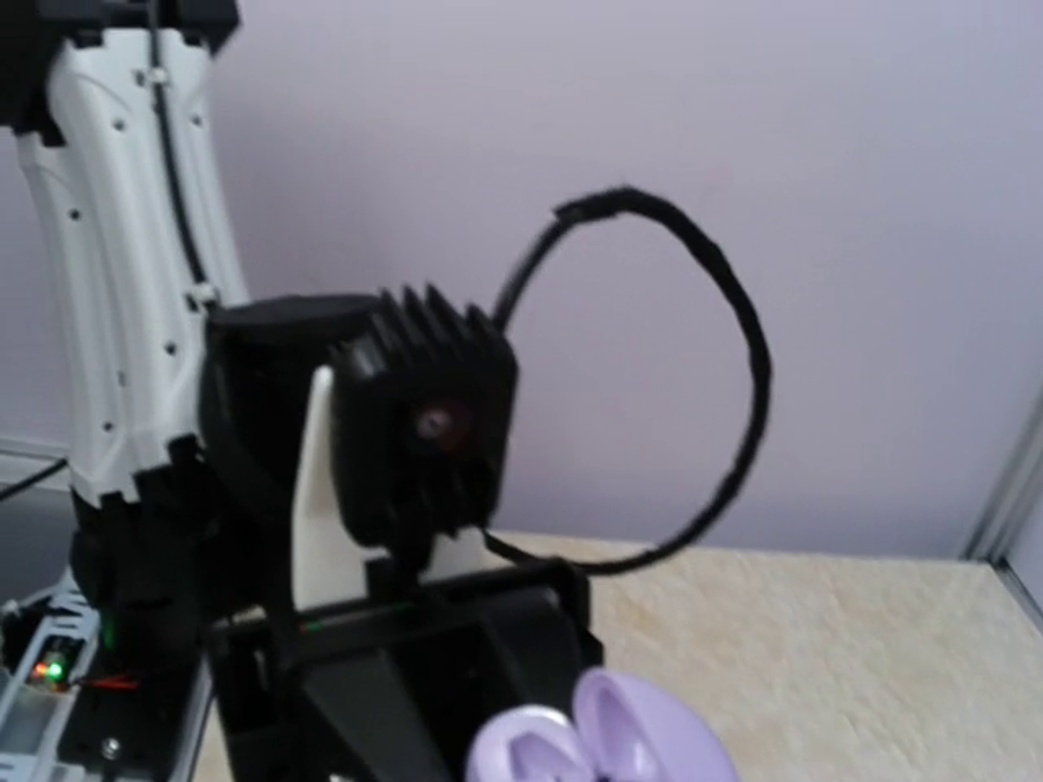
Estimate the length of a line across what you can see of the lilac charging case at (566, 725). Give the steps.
Actual span ≈ 3.7 cm
Endpoints: (486, 725), (706, 725)
Span in the image = 706 − 486 = 220 px
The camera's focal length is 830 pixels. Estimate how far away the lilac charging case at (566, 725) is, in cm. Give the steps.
Depth = focal length × actual span ÷ span in the image = 830 × 3.7 ÷ 220 = 14.0 cm
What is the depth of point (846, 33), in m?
0.572
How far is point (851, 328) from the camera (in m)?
0.696
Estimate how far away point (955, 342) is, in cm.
71.2
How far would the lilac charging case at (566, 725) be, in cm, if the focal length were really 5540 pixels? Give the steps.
Depth = focal length × actual span ÷ span in the image = 5540 × 3.7 ÷ 220 = 93.2 cm
